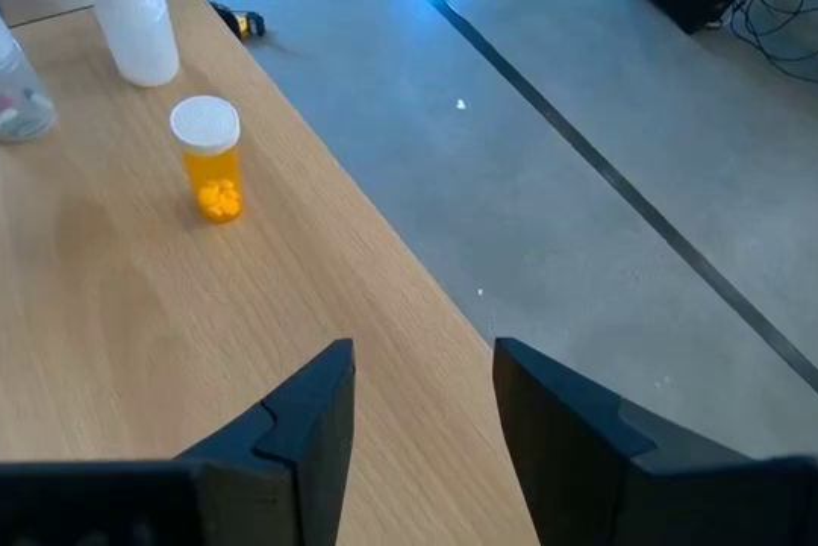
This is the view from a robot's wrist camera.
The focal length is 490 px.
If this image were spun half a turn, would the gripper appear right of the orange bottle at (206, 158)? no
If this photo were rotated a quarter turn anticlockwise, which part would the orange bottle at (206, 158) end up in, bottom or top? bottom
